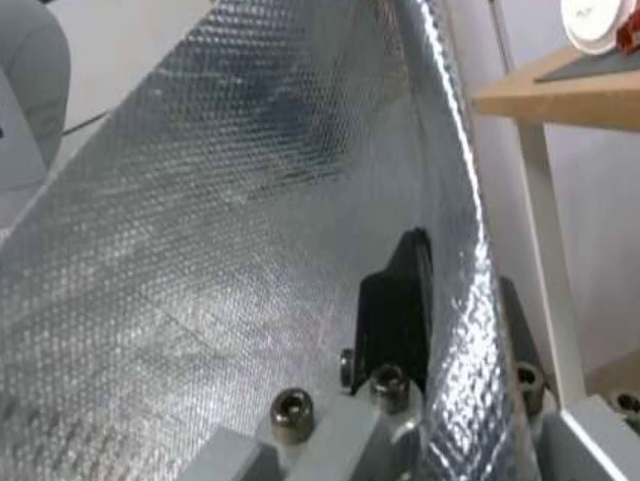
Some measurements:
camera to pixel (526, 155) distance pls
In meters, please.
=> about 0.849m
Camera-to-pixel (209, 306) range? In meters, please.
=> about 0.177m
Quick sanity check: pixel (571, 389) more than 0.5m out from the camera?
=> yes
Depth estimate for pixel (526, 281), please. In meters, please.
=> about 1.352m
